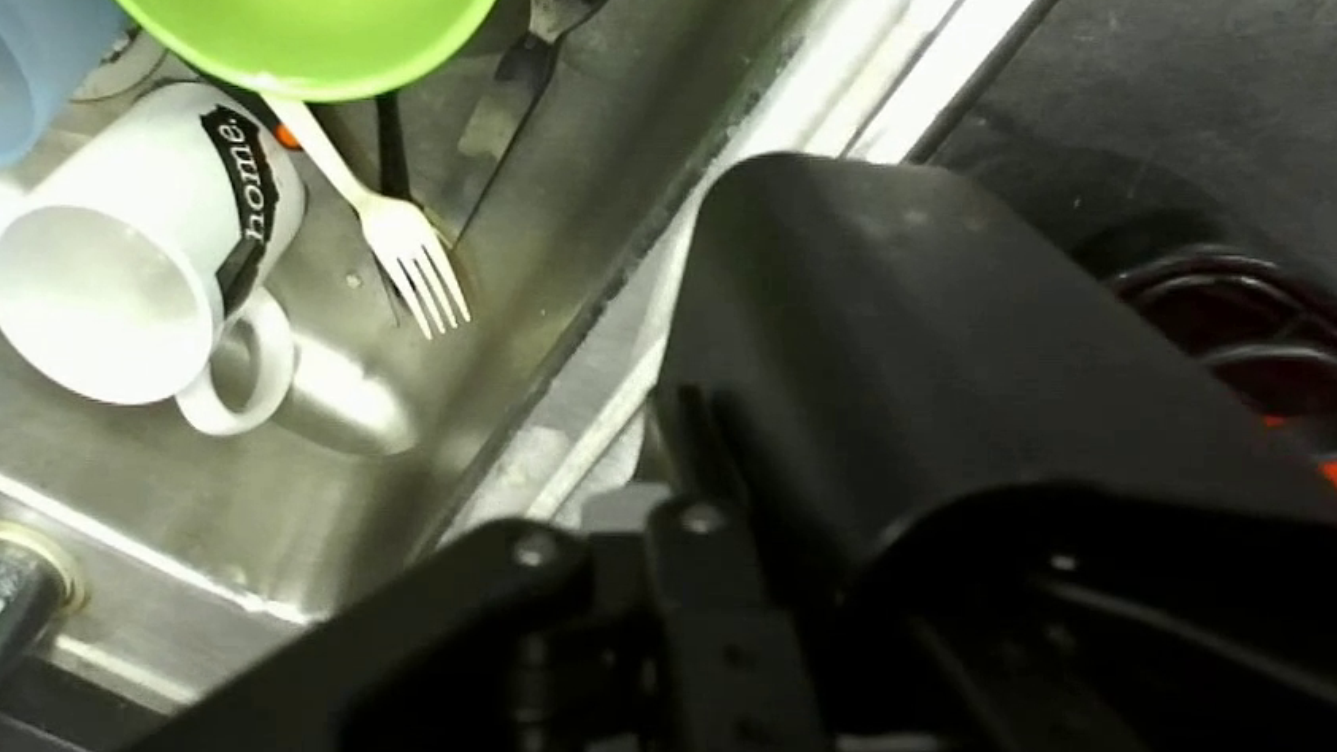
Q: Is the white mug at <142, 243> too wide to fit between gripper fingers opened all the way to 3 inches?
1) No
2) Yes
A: 2) Yes
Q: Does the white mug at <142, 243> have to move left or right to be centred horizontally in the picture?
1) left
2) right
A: 2) right
